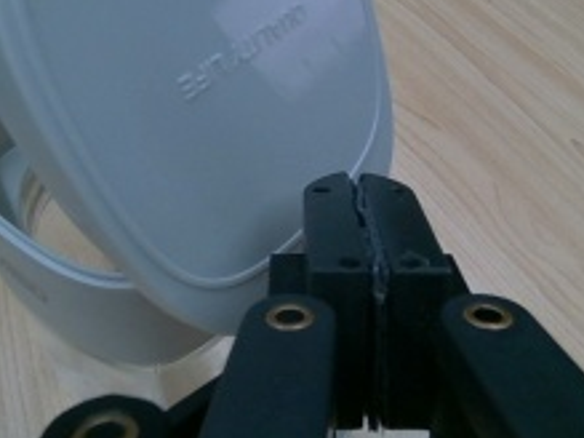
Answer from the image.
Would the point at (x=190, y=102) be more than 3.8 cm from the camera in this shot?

yes

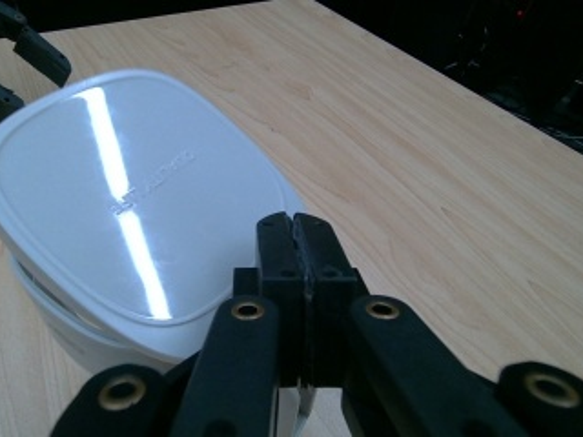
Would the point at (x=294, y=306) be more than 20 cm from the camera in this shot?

no

